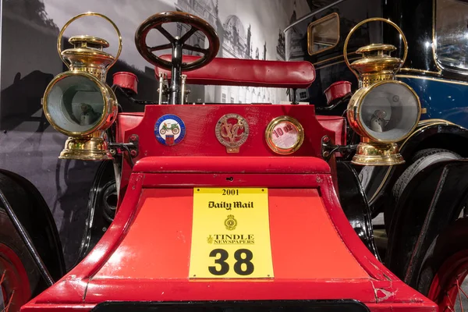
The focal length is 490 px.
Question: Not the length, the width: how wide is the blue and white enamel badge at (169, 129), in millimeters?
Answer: 75

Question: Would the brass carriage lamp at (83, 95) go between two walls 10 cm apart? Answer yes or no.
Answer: no

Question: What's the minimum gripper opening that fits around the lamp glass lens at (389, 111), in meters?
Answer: 0.137

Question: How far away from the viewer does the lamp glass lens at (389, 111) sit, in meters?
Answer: 1.129

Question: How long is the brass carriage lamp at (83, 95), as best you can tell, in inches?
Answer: 13.1

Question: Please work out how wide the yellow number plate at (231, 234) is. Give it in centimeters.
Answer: 18.4

